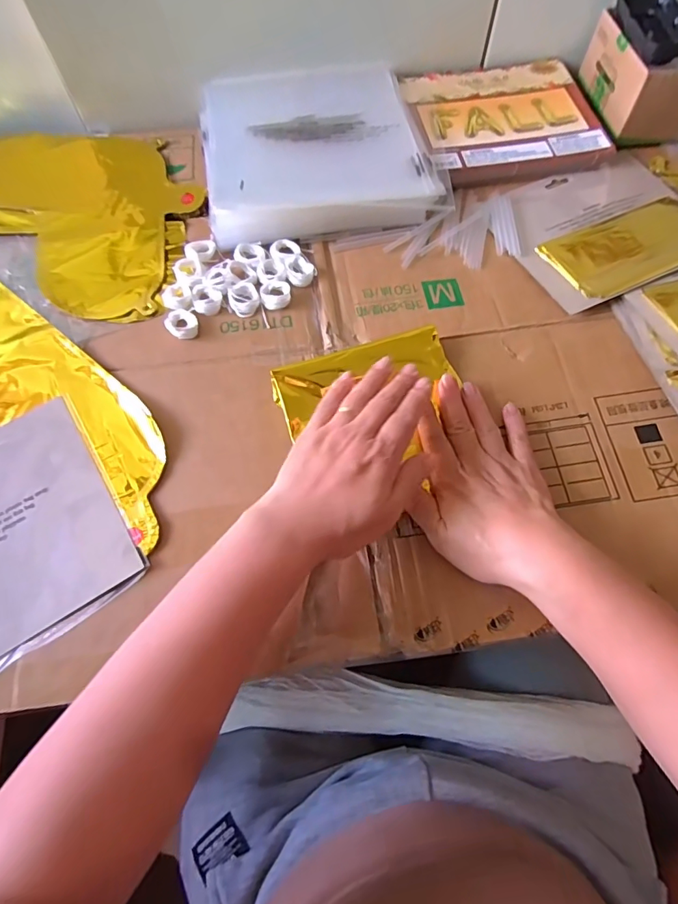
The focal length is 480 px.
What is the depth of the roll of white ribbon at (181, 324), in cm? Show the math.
Edges: (163, 324), (198, 324)
True size ≈ 3.0 cm
Size in pixels = 198 - 163 = 35 px
Distance from the camera = focal length × true size / size in pixels = 480 × 3.0 / 35 = 41.1 cm
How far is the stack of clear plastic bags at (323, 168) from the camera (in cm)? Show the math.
Edges: (209, 212), (445, 181)
True size ≈ 24.1 cm
Size in pixels = √((445 - 209)² + (212 - 181)²) = 238 px
Distance from the camera = focal length × true size / size in pixels = 480 × 24.1 / 238 = 48.6 cm
